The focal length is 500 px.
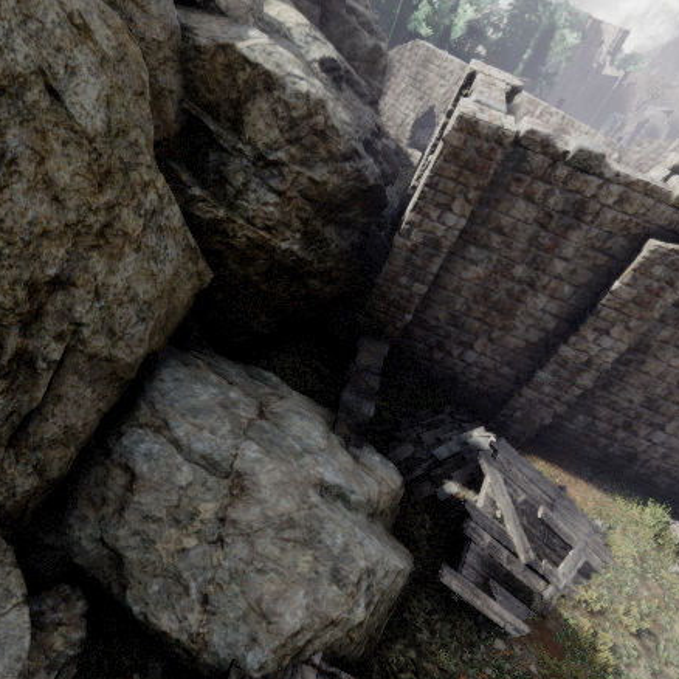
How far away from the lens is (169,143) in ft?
34.1

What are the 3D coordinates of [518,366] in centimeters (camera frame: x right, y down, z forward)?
(497, 82, 1458)

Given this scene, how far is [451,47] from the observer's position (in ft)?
159

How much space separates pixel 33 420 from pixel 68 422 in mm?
637

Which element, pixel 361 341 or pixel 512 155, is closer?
pixel 512 155

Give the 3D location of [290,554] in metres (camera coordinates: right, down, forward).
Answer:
(-0.82, 3.55, 7.91)

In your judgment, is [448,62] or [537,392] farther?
[448,62]

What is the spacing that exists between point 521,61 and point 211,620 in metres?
61.0

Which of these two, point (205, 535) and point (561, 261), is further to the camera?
point (561, 261)

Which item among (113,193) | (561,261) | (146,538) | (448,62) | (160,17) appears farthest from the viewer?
(448,62)

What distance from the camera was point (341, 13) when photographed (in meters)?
19.5

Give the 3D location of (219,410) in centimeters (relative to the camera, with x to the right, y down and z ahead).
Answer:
(-244, 144, 972)

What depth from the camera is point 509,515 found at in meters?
11.3

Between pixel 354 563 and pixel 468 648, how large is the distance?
11.7ft

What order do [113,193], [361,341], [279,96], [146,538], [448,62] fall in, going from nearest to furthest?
1. [146,538]
2. [113,193]
3. [279,96]
4. [361,341]
5. [448,62]

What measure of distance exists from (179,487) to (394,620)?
4921mm

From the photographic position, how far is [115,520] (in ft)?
26.0

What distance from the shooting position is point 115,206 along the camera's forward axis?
27.5 feet

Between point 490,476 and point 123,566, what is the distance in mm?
8030

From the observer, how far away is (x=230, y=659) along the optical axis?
6983 mm

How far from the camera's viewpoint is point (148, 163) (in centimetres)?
897

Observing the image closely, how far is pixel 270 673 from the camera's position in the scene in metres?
7.01

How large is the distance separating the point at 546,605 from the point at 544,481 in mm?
2838
